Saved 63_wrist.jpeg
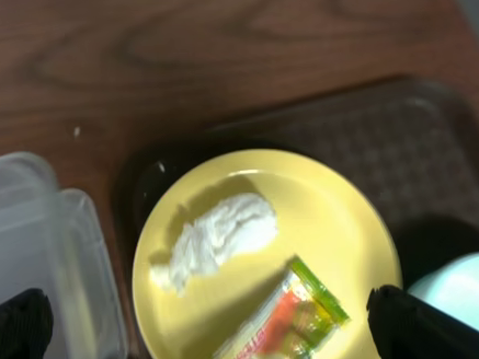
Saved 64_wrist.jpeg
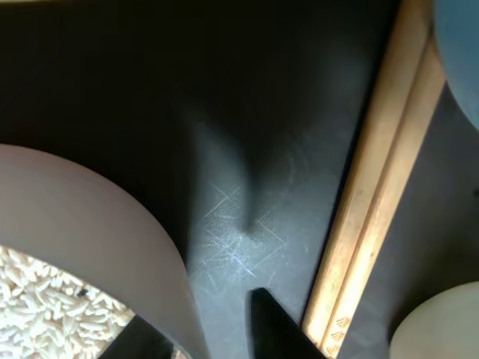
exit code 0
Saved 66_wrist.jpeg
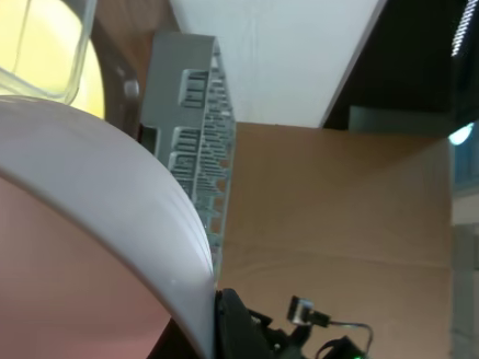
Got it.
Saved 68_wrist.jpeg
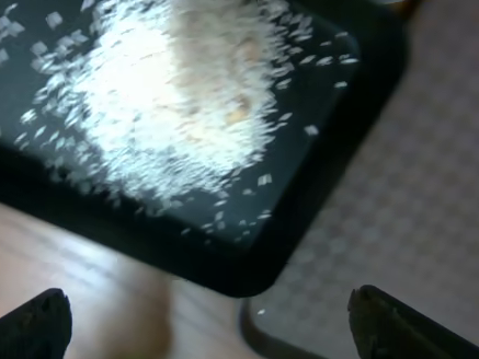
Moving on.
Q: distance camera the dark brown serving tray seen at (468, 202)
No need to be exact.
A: roughly 0.28 m
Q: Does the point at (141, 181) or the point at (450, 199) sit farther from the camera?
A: the point at (450, 199)
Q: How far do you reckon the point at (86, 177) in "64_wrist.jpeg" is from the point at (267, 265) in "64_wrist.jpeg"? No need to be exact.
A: roughly 0.06 m
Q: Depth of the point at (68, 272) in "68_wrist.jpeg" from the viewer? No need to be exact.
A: roughly 0.25 m
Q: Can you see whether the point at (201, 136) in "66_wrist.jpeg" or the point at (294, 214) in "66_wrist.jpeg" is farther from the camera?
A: the point at (294, 214) in "66_wrist.jpeg"
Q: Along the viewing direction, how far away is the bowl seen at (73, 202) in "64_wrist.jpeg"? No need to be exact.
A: roughly 0.07 m
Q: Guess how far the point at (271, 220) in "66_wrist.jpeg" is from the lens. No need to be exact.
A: roughly 1.16 m
